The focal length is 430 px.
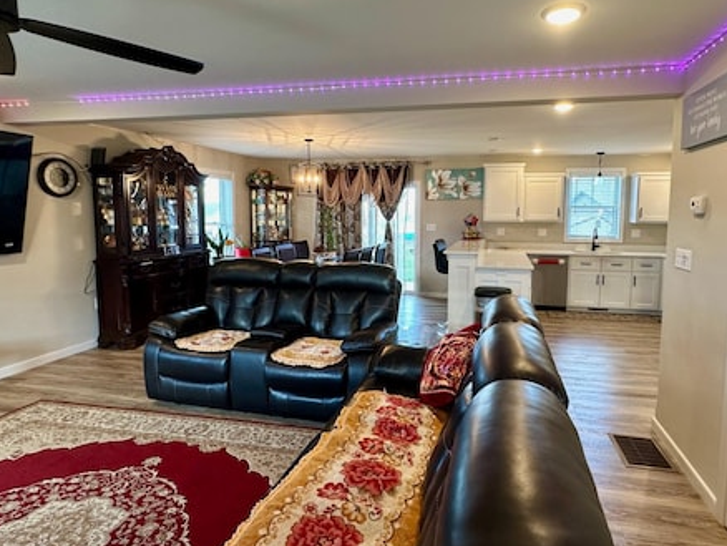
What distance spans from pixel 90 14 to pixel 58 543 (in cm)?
243

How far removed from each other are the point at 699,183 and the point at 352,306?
102 inches

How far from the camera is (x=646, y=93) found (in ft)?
8.23

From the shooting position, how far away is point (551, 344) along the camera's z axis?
4.70m

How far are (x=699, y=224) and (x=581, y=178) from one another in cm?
456

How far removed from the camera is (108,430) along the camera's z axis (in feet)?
10.3

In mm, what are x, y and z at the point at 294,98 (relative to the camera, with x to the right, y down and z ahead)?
(-503, -1351, 3296)

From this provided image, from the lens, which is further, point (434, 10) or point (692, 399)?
point (692, 399)

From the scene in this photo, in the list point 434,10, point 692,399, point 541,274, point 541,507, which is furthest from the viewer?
point 541,274

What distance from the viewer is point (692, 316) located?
2.27 metres

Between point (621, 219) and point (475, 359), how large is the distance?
19.1ft

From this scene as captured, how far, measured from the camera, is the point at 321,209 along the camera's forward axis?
7.97 meters

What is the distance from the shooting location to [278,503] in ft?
4.73

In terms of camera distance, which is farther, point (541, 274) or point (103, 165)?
point (541, 274)

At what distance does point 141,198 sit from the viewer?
495cm

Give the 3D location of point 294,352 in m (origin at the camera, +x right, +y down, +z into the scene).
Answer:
(-0.48, 0.58, 3.28)

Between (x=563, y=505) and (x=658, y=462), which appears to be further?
(x=658, y=462)

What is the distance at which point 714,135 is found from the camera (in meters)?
1.96

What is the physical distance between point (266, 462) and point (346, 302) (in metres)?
1.40

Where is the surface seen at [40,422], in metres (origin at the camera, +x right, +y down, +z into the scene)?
(-2.19, 1.02, 3.32)

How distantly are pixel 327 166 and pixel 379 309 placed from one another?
15.5 feet

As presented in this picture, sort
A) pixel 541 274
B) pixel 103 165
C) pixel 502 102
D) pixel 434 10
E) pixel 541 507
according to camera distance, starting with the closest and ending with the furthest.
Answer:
pixel 541 507, pixel 434 10, pixel 502 102, pixel 103 165, pixel 541 274

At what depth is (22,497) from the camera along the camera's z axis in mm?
2474
